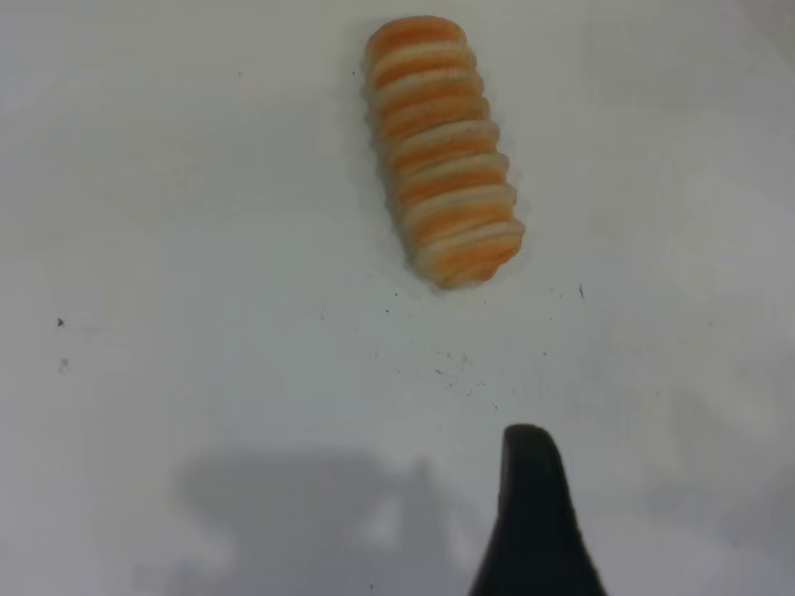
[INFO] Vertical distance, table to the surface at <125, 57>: 0.0 inches
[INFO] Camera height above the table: 15.6 inches
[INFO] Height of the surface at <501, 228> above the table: 1.5 inches
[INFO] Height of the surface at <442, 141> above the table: 1.5 inches
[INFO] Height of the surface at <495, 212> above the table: 1.5 inches
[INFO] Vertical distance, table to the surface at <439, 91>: 1.5 inches
